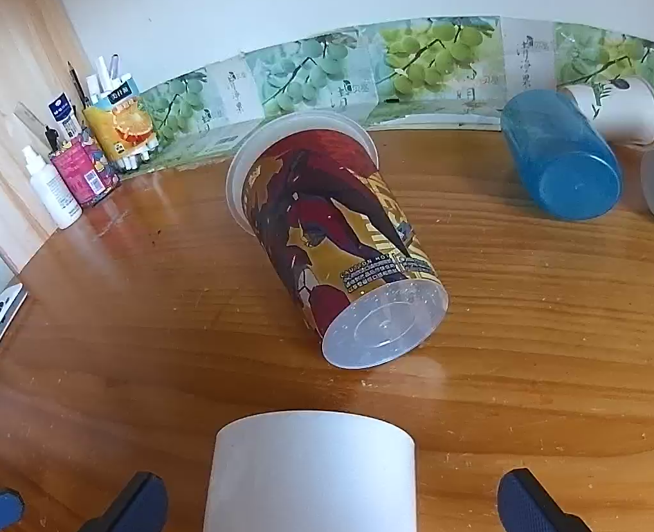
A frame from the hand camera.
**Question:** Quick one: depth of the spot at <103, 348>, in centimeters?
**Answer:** 24.1 centimeters.

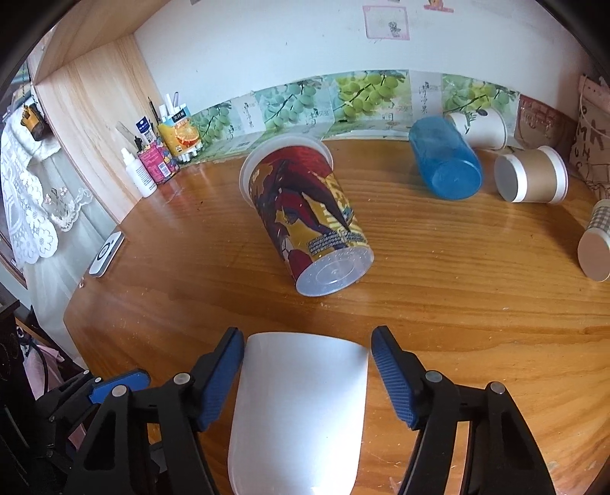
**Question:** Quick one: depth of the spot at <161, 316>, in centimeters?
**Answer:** 20.4 centimeters.

